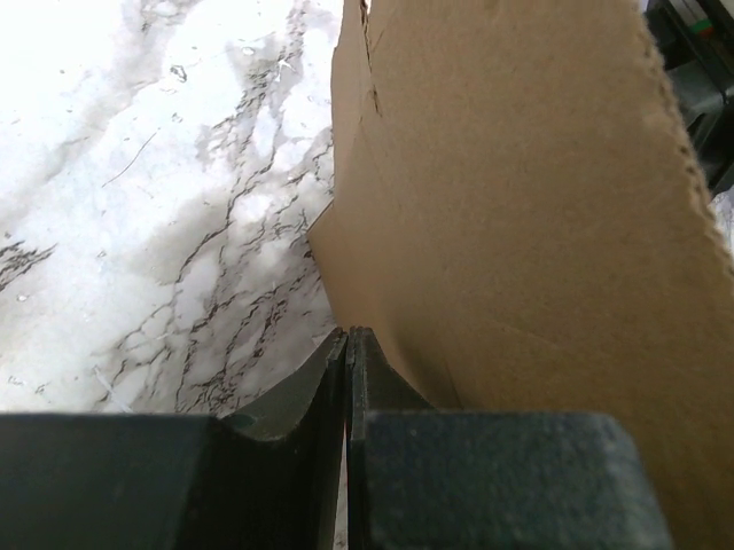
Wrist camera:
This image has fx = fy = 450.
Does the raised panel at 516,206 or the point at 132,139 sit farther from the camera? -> the point at 132,139
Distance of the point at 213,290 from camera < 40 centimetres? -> yes
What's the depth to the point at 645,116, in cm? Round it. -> about 5 centimetres
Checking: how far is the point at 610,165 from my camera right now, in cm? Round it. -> about 6 centimetres
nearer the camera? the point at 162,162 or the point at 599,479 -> the point at 599,479
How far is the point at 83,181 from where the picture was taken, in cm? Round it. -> about 18 centimetres
